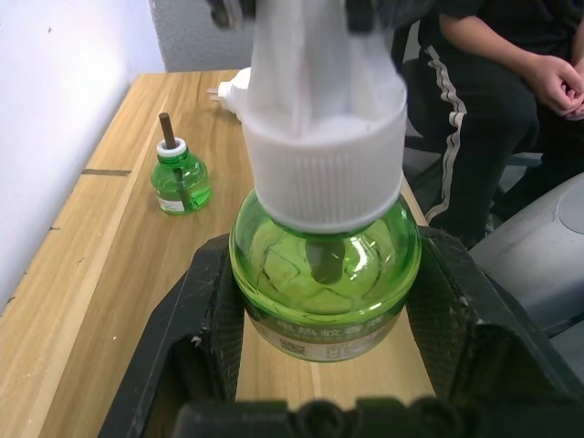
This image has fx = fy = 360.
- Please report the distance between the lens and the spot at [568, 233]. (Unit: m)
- About 0.302 m.
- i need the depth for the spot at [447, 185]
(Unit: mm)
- About 919 mm.
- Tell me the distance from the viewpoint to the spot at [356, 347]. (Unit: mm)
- About 76 mm.
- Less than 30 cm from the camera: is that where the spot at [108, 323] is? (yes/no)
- Yes.
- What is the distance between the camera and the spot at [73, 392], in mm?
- About 180 mm.
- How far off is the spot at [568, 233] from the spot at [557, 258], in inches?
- About 0.9 in.
